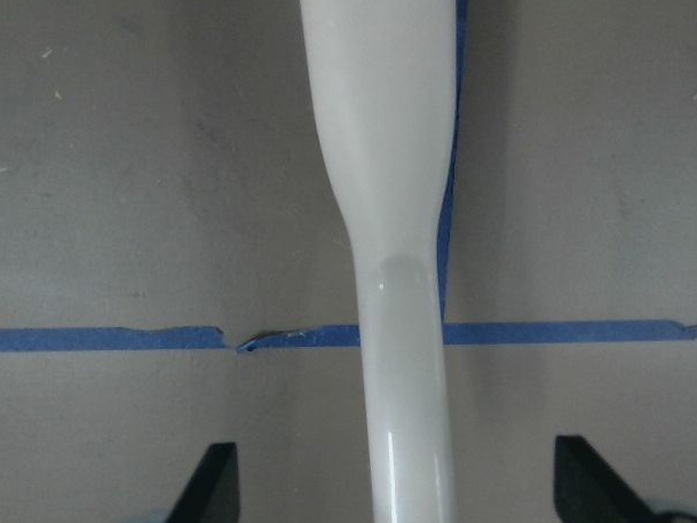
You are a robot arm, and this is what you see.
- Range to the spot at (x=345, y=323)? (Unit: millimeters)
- Approx. 212 millimeters.
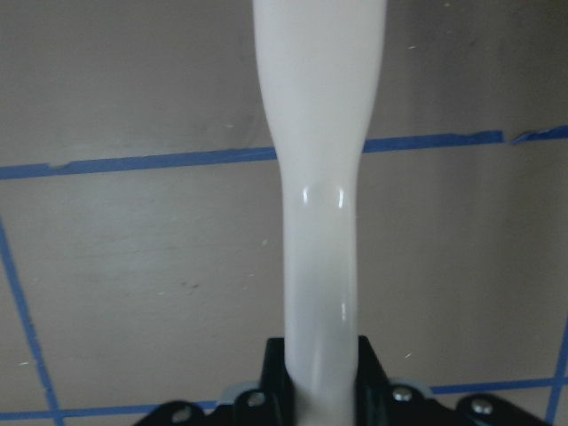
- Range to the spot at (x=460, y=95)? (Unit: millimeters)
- Approx. 296 millimeters.
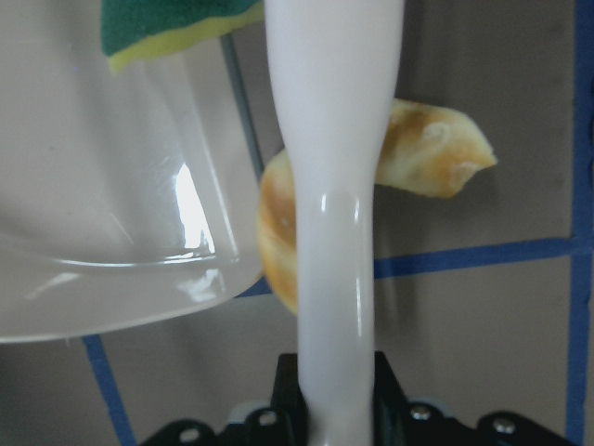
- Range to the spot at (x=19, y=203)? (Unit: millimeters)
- Approx. 193 millimeters.
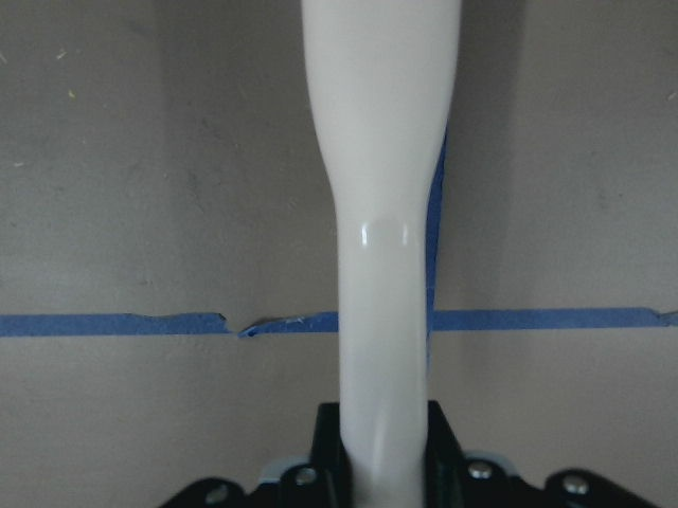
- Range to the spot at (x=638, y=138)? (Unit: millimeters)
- Approx. 192 millimeters.
